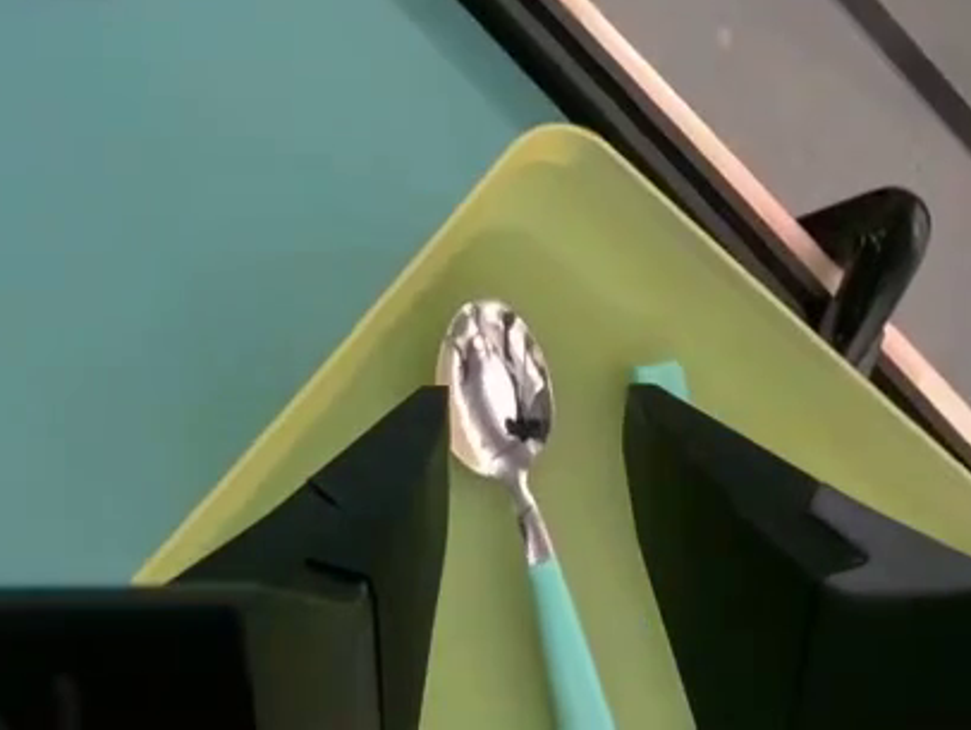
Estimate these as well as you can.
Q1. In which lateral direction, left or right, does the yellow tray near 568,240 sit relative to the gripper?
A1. Right.

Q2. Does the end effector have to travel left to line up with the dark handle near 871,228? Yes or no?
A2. No.

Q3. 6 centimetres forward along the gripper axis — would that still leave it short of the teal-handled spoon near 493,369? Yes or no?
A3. Yes.

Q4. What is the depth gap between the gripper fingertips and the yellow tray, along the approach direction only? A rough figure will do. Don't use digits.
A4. Sixteen centimetres.

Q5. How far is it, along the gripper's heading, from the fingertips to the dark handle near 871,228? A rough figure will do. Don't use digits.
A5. Eighteen centimetres.

